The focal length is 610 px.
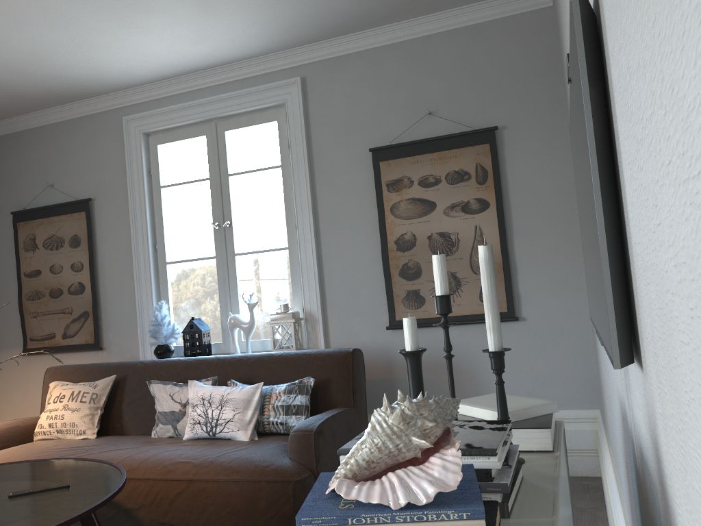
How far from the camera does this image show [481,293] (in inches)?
140

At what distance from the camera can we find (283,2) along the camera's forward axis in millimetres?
3331

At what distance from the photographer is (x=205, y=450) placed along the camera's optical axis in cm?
288

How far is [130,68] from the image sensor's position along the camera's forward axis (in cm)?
403

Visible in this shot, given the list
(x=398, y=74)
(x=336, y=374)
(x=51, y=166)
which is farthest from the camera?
(x=51, y=166)

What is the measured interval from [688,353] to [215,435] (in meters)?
2.86

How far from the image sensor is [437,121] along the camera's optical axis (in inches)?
146

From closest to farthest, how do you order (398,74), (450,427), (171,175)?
(450,427)
(398,74)
(171,175)

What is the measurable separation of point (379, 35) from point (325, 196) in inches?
41.5

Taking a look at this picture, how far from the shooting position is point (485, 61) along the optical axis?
11.8 feet

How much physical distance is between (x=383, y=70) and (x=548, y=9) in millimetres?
1019

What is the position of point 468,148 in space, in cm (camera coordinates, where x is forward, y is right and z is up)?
(358, 70, 65)

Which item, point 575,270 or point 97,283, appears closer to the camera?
point 575,270

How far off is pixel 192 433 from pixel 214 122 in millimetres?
2183

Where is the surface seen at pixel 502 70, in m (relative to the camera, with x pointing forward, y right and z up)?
(3.57, 0.89, 1.11)

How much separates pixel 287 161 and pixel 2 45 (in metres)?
1.79

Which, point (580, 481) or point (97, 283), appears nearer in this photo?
point (580, 481)

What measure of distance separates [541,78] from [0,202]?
4.21 metres

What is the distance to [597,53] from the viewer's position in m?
0.96

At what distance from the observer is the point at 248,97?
162 inches

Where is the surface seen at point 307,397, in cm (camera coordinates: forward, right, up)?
(314, -22, -72)

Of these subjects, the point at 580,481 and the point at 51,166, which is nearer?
the point at 580,481

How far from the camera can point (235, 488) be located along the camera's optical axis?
260cm
